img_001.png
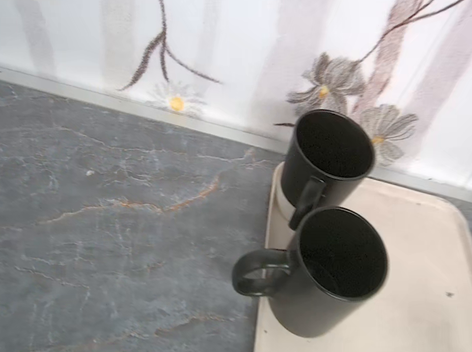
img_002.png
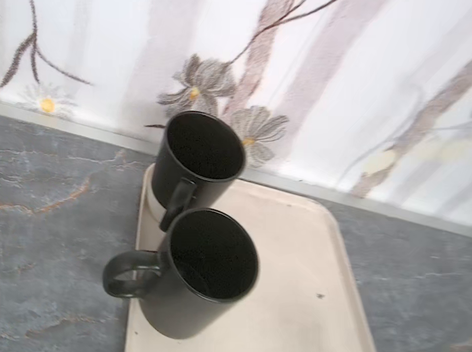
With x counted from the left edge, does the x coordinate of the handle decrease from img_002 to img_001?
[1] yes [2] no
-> 2
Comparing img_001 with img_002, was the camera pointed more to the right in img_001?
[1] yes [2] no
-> 2
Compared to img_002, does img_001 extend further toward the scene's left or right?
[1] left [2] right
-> 1
